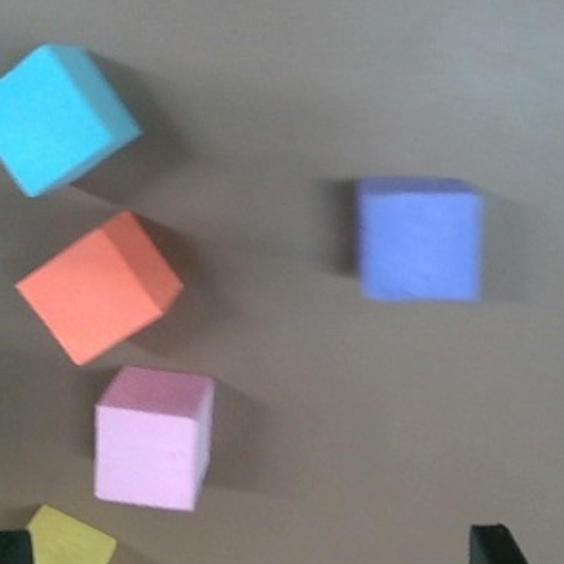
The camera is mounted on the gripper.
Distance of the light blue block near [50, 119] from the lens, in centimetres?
The light blue block near [50, 119] is at a depth of 39 centimetres.

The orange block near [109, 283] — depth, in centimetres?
Measured from the camera, the orange block near [109, 283] is 41 centimetres away.

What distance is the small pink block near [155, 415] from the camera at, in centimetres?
In camera coordinates, the small pink block near [155, 415] has a depth of 43 centimetres.

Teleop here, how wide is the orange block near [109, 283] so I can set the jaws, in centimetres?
To fit around the orange block near [109, 283], the fingers should spread 8 centimetres.

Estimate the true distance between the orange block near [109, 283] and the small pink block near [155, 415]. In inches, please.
As the crow flies, the orange block near [109, 283] to the small pink block near [155, 415] is 3 inches.

